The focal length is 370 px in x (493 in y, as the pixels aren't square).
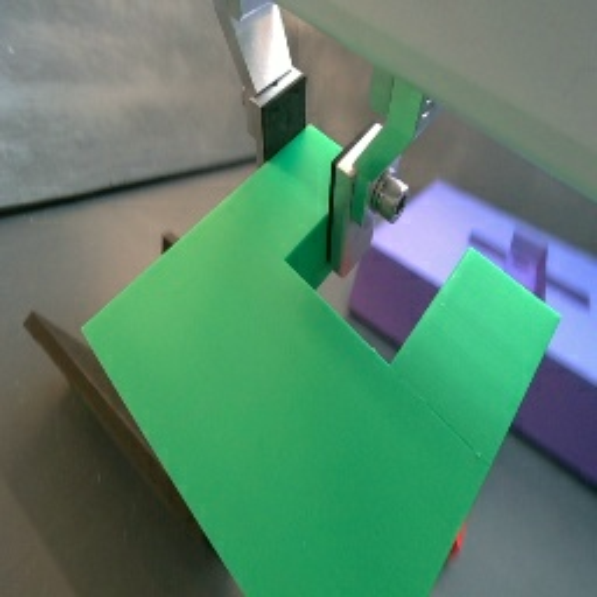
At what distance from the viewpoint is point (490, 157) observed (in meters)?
0.494

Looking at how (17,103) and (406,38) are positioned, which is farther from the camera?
(17,103)

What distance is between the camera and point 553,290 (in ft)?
1.085

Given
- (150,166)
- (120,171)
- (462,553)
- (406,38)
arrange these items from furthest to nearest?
(150,166), (120,171), (462,553), (406,38)

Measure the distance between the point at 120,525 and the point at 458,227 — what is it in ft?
1.117

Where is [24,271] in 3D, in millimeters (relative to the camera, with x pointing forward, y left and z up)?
(248, 184, 14)

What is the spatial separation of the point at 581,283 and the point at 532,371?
1.045ft

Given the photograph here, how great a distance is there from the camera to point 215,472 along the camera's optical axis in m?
0.089

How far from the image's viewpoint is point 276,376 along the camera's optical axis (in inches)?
3.90

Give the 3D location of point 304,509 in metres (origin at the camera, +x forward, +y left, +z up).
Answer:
(0.084, -0.003, -0.037)

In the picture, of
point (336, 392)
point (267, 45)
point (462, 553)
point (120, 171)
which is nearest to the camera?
point (336, 392)

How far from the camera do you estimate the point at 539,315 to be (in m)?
0.106

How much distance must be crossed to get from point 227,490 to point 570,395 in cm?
24.3

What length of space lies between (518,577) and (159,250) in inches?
11.53

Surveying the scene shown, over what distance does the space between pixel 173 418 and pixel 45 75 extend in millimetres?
343

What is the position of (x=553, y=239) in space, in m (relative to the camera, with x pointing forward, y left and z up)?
(0.471, -0.342, 0.058)

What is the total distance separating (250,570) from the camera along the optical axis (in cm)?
8.0

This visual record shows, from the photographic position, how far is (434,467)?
0.087 metres

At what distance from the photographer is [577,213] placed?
1.490ft

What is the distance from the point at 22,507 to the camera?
0.151 m

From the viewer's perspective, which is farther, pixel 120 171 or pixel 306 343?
pixel 120 171

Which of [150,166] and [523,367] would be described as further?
[150,166]

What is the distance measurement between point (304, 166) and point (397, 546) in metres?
0.098
